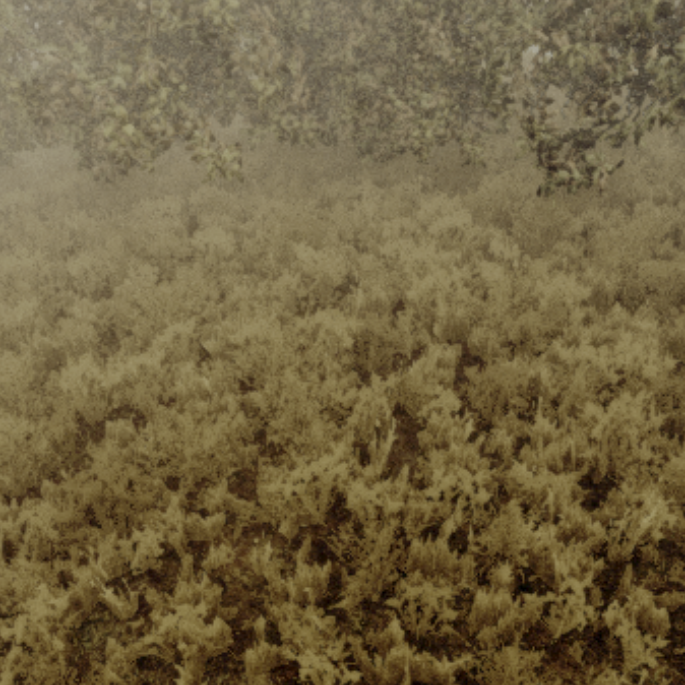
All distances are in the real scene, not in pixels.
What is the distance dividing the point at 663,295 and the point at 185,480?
16.9ft

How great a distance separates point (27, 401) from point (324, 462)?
3.03 meters

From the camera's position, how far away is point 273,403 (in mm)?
5505

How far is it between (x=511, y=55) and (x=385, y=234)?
2.71m

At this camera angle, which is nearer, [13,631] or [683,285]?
[13,631]

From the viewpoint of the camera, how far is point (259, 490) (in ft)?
16.5

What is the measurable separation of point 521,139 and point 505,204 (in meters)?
0.85

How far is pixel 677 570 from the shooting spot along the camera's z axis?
15.0 ft

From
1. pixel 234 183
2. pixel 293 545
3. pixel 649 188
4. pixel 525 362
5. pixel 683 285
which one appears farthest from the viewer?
pixel 234 183

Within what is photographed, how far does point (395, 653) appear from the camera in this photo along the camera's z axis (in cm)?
383

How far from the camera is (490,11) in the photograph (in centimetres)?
808

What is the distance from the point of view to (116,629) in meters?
4.31

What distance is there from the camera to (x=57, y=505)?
5.16m

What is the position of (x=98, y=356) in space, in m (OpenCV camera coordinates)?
(-2.61, 0.15, 6.68)

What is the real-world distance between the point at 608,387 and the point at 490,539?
2.38m

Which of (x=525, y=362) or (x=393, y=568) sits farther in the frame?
(x=525, y=362)

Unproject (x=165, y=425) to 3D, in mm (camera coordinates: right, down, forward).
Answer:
(-1470, 684, 5225)

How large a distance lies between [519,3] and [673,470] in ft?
19.3

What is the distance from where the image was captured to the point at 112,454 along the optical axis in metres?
5.53

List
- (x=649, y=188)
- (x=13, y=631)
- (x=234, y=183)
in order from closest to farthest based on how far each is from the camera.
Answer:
1. (x=13, y=631)
2. (x=649, y=188)
3. (x=234, y=183)

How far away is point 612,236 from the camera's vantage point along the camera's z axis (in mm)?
8031

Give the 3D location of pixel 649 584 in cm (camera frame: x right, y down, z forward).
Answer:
(203, 162, 458)

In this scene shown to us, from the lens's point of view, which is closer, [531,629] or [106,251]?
[531,629]
